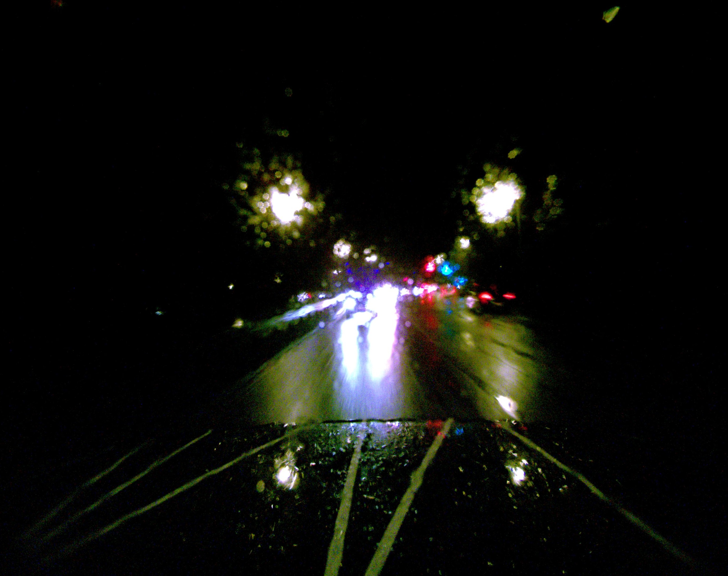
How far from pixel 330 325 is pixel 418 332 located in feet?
13.3

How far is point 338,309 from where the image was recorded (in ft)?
58.8

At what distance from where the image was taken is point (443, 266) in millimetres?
56963

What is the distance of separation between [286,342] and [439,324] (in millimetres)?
6484

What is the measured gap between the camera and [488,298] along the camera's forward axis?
13.3m

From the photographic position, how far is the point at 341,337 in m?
8.70

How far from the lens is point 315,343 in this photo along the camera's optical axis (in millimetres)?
7883

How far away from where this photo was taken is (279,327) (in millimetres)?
7227

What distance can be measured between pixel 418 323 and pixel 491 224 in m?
27.1

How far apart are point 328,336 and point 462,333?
4.65 meters

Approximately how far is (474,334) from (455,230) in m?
34.4

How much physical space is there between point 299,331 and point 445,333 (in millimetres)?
5089

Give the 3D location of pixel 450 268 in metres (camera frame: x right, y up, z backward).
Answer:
(16.29, 4.23, -48.80)

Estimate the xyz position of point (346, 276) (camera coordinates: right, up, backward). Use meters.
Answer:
(-3.17, 2.41, -42.35)

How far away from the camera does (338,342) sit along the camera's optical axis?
7878 mm

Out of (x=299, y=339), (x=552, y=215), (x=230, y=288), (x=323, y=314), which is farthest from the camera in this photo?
(x=552, y=215)

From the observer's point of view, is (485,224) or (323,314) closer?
(323,314)

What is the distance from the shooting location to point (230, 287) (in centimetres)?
1074

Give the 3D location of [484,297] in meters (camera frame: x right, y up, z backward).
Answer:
(6.33, -0.34, -13.54)

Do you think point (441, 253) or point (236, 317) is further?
point (441, 253)

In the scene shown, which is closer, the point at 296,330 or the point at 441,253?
the point at 296,330

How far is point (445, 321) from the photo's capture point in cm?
1210

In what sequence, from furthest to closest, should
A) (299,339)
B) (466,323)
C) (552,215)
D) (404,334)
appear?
(552,215) → (466,323) → (404,334) → (299,339)
